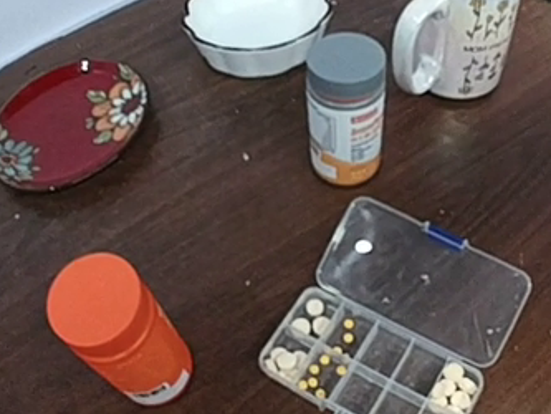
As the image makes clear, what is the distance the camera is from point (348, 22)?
54.1cm

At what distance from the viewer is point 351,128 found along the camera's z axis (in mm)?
366

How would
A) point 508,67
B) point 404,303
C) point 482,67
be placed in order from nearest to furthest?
1. point 404,303
2. point 482,67
3. point 508,67

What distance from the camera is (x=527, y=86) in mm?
468

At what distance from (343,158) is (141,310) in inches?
7.46

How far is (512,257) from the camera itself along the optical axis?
370 millimetres

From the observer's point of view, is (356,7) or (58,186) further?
(356,7)

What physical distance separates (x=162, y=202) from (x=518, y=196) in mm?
276

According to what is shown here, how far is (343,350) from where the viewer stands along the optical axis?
1.099ft

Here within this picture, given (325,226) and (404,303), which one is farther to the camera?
(325,226)

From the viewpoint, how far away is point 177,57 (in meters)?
0.534

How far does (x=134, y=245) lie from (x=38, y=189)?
0.099 m

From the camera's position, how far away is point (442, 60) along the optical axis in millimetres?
428

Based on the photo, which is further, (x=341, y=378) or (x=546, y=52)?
(x=546, y=52)

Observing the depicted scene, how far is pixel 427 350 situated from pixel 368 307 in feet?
0.154

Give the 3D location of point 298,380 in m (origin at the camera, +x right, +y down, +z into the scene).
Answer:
(0.013, 0.105, 0.328)

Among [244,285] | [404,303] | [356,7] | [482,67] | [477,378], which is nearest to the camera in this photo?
[477,378]

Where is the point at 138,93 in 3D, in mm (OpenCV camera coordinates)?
(-125, -100, 486)

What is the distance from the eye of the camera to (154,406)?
33.7cm

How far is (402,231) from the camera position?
34.9 centimetres

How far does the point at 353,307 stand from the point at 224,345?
88mm

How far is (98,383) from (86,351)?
10.7cm

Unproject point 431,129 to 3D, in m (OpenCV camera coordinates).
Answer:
(0.129, -0.064, 0.447)
